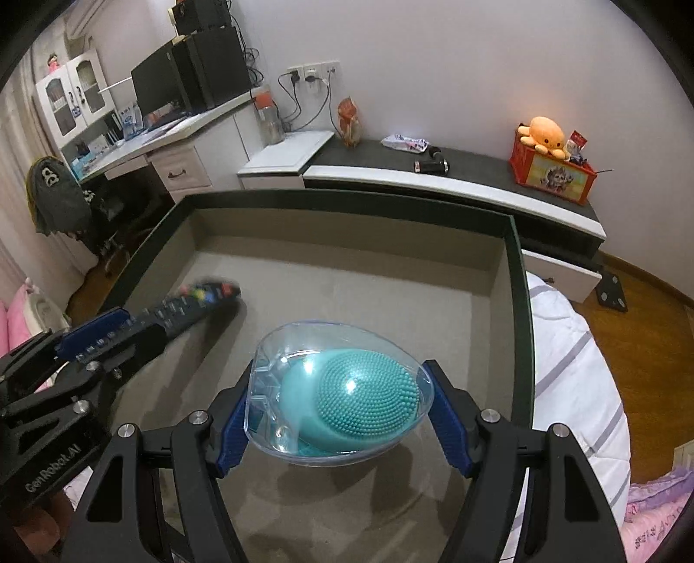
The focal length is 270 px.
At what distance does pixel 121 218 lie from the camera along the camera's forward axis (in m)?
1.243

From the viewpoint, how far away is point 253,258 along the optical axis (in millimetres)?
226

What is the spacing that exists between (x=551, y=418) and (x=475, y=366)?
0.221 feet

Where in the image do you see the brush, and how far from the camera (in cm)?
[360,399], 8.2 cm

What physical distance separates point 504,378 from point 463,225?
0.102m

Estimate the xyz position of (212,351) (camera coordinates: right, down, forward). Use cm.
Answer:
(-9.5, 4.0, 17.7)

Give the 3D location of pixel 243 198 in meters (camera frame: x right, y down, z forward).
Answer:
(-0.082, -0.083, 0.204)

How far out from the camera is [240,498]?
11.6cm

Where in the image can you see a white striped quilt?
[577, 368]

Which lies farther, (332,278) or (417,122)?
(417,122)

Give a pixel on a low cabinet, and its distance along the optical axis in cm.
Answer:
[456, 178], 80.3 cm

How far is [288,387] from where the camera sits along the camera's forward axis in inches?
3.50

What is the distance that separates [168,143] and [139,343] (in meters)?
1.017

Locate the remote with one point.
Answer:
(191,303)

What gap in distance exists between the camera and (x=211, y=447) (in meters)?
0.063

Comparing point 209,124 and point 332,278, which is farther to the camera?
point 209,124

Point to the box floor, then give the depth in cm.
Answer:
(347, 286), 19.6 cm

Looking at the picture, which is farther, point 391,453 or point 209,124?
point 209,124

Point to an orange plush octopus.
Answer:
(545, 130)

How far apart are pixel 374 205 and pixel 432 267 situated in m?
0.063

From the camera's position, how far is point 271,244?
0.228 metres

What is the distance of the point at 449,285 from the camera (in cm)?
18.5

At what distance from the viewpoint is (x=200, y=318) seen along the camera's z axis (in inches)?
6.06
